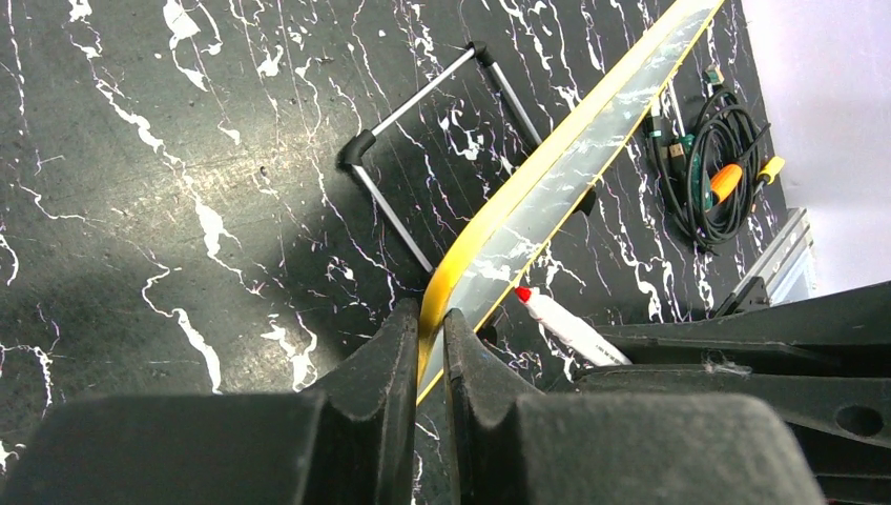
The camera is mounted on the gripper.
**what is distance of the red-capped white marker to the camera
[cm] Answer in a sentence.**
Relative to the camera, the red-capped white marker sits at a depth of 14.3 centimetres.

